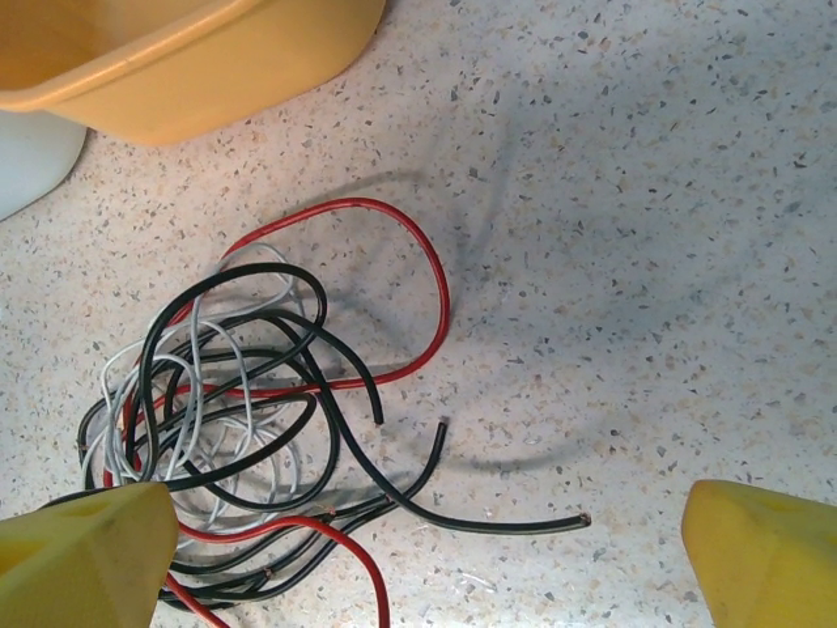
[request] To have my jaws aim straight at the orange plastic tub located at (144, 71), which way in my camera view: up or down?
[A] down
[B] up
[reply] B
[request] how much to nudge the hand left or right for the orange plastic tub
[A] left: 3.5 in
[B] right: 3.5 in
[reply] A
[request] Report the depth value at the orange plastic tub.
[A] 3.2 in
[B] 6.2 in
[C] 1.6 in
[reply] B
